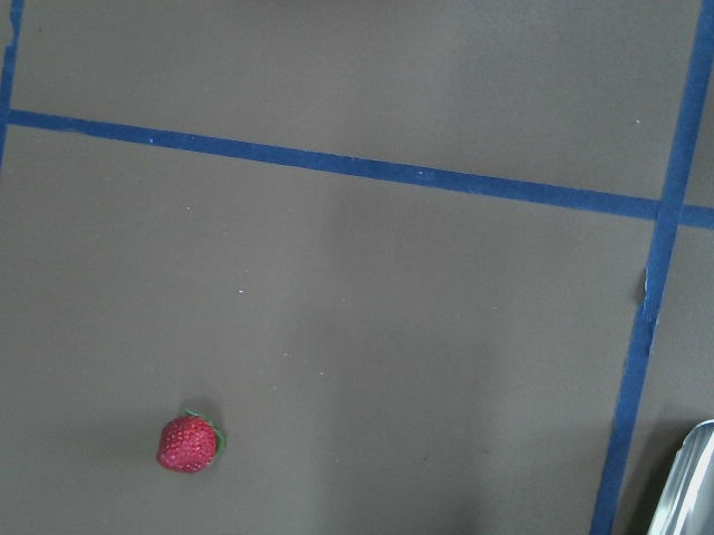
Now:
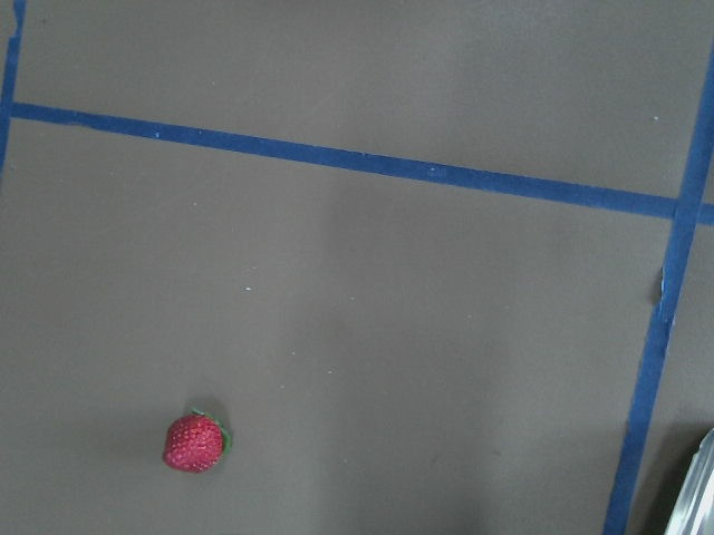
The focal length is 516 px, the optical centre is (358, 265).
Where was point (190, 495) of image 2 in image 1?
[184, 496]
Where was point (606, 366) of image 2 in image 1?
[592, 365]
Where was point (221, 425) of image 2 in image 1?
[214, 426]
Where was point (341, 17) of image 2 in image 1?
[331, 24]
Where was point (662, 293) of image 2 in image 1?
[645, 293]
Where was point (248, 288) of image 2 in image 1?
[240, 290]
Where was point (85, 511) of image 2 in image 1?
[81, 512]
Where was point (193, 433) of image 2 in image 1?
[187, 433]
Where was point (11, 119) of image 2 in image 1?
[8, 126]
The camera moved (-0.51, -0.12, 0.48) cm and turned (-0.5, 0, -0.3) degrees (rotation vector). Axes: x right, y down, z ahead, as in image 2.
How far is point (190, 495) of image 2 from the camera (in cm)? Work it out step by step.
Match in image 1: (184, 496)
Lens distortion: small
Corrected for the turn = (184, 496) rotated by (0.5, 0, 0.3) degrees = (183, 490)
Shift in x = 183 - 190 = -7 px, too small to triangulate
Depth ≈ 30.8 cm
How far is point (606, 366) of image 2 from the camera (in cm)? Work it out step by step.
Match in image 1: (592, 365)
Lens distortion: small
Corrected for the turn = (592, 365) rotated by (0.5, 0, 0.3) degrees = (591, 362)
Shift in x = 591 - 606 = -15 px
Pixels from centre = 591 - 358 = 233 px
Depth = (focal length × move right - pixels from centre × move ahead) / shift = (516 × (-0.51) - 233 × 0.48) / (-15) = (-263.16 - 111.84) / (-15) = -375 / (-15) = 25.0 cm
